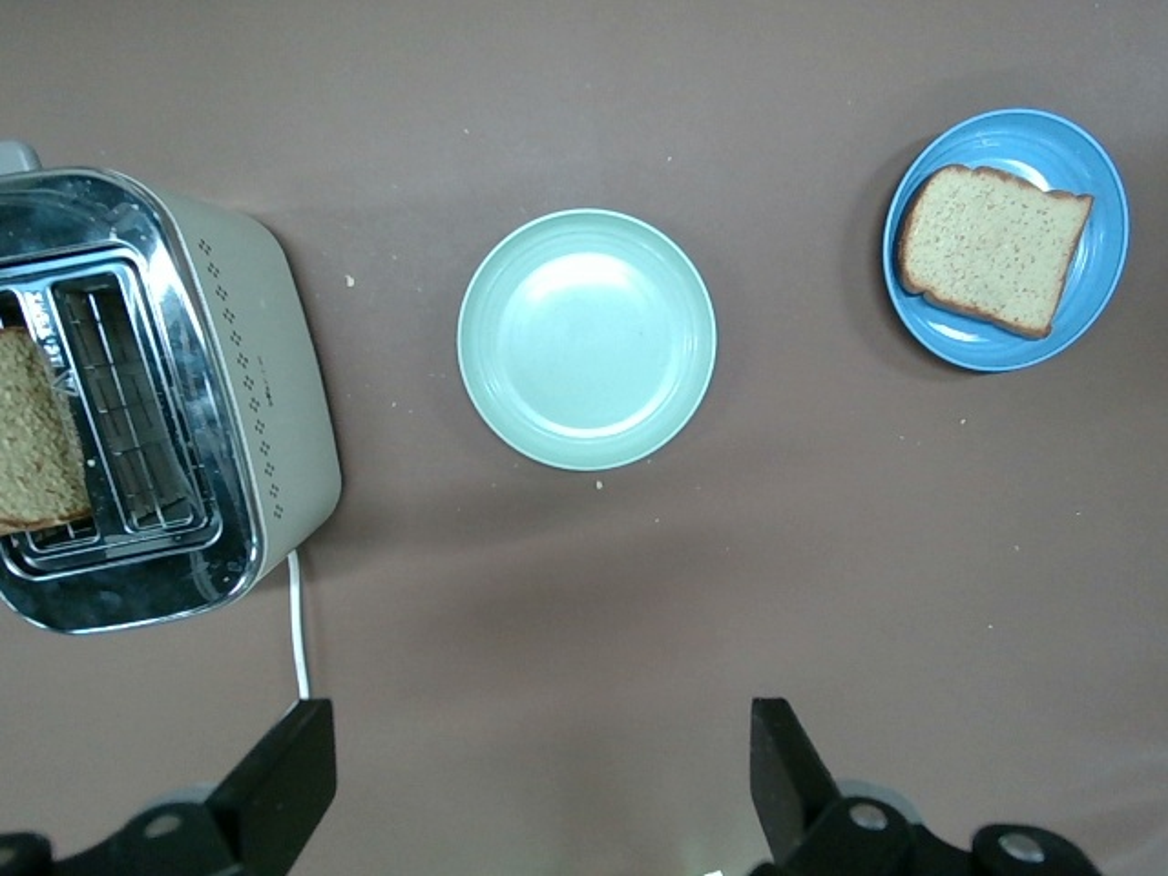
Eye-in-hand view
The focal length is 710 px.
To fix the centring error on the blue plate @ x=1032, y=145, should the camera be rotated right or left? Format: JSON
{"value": "right"}
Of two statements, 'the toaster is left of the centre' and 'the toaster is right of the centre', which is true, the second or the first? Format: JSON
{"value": "the first"}
